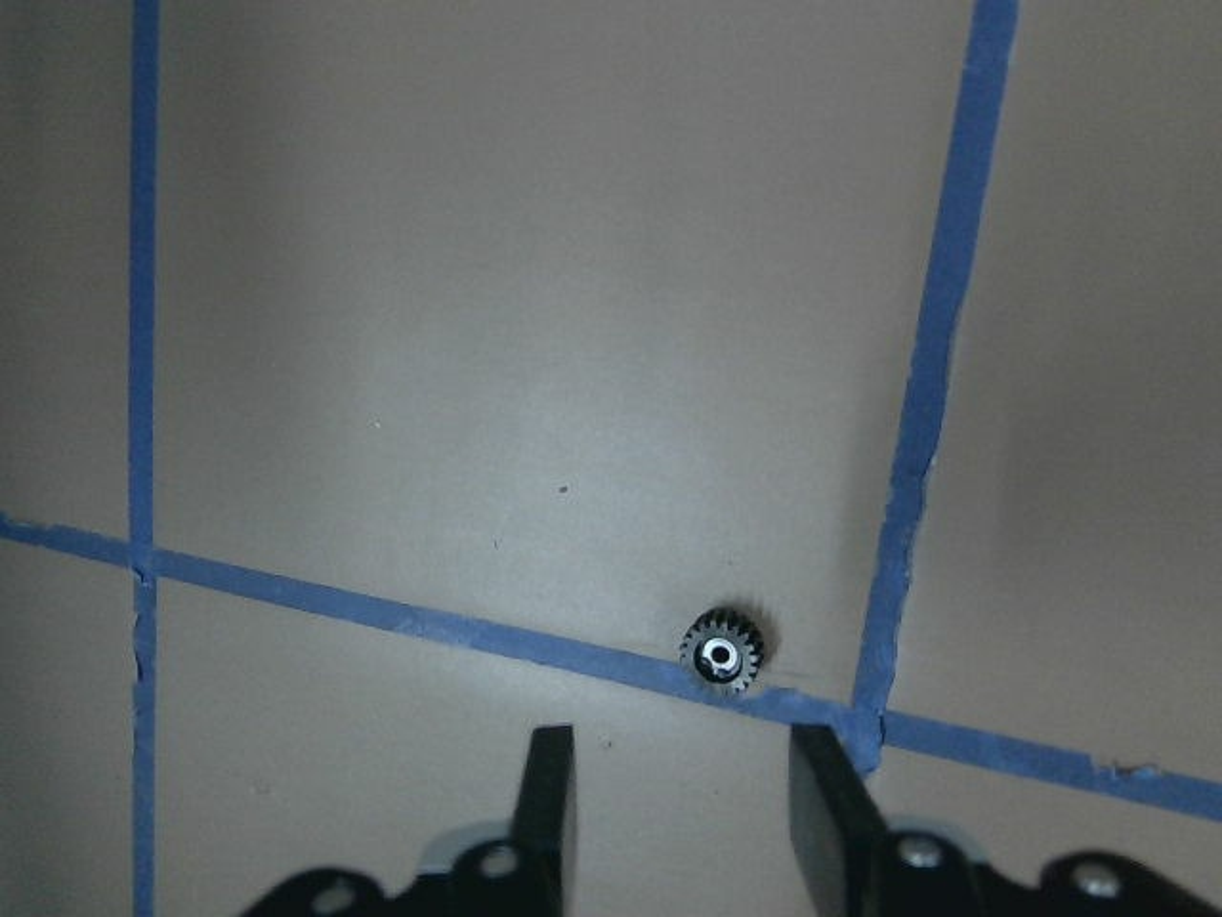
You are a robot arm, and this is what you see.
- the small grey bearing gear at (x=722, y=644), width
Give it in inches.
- Roughly 0.8 in.
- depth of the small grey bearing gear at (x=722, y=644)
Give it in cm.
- Around 23.8 cm.
